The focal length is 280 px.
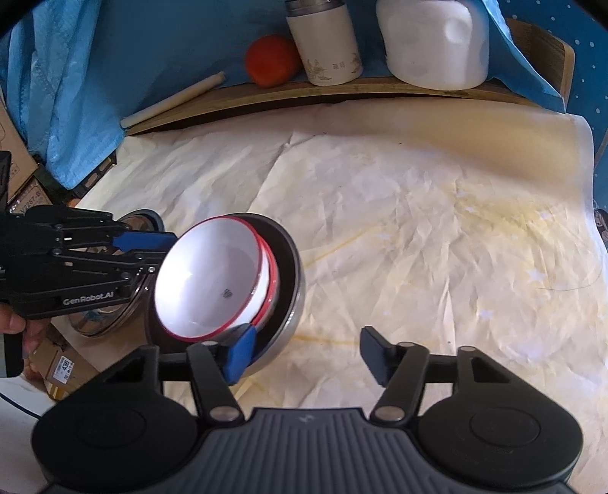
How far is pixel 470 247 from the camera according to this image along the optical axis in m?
0.19

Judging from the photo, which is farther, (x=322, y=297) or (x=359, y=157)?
(x=359, y=157)

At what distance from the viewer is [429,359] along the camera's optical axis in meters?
0.08

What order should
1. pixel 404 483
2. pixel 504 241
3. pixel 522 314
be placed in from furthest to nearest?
pixel 504 241 → pixel 522 314 → pixel 404 483

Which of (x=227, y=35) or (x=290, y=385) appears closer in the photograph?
(x=290, y=385)

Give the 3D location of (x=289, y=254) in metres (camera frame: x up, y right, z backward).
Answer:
(0.005, -0.012, -0.175)

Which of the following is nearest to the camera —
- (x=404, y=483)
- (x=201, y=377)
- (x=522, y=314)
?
(x=404, y=483)

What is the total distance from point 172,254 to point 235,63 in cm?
34.0

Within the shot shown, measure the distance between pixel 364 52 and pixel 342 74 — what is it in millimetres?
52

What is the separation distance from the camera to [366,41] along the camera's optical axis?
0.811 feet

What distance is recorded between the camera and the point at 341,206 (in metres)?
0.25

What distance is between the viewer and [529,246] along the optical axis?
17.7 centimetres

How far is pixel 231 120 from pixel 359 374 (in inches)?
15.69

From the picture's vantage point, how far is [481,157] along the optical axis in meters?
0.23

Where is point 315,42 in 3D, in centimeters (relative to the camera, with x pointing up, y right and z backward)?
(22.5, 0.6, -22.3)

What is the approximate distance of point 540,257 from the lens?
169 mm

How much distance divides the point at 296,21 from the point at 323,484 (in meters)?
0.33

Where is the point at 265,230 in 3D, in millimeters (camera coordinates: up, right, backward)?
(21, -29, -186)

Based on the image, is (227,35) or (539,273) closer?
(539,273)

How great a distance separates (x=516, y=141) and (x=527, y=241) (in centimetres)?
10.4

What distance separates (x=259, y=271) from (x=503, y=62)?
30.1 cm

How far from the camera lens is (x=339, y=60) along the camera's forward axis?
0.24m

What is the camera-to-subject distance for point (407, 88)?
23.9 cm
